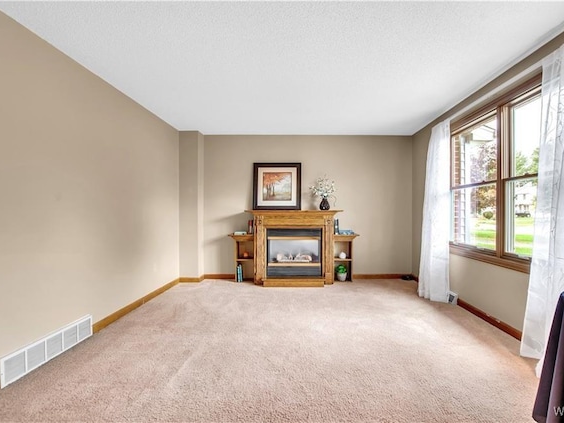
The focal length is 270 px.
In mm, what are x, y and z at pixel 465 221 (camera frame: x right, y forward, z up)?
(2379, 3463, -130)

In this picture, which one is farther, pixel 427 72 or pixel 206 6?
pixel 427 72

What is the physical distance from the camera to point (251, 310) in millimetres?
3350

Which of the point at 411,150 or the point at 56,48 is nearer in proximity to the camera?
the point at 56,48

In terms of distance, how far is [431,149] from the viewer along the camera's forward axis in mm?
3764

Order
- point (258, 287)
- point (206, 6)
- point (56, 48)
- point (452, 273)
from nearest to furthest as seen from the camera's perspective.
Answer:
point (206, 6)
point (56, 48)
point (452, 273)
point (258, 287)

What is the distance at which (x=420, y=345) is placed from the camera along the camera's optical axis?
93.9 inches

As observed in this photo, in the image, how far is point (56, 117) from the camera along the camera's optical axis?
2351mm

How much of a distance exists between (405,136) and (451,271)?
253 centimetres

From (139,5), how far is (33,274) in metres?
2.08

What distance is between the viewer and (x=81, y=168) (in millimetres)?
2614

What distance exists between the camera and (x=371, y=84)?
2.86 meters

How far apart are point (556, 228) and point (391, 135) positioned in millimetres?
3344

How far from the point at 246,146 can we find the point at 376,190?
8.10 feet

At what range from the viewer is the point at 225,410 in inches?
64.6

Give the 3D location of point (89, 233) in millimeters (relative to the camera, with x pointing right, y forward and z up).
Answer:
(-1844, 2716, -212)

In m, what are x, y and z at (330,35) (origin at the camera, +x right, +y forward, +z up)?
(0.37, 2.08, 1.34)

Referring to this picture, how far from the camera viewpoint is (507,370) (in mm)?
1972

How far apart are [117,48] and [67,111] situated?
2.33 ft

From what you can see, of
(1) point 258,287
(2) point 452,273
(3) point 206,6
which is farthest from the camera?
(1) point 258,287

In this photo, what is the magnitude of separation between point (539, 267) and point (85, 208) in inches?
155

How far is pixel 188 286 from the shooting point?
4.45 m
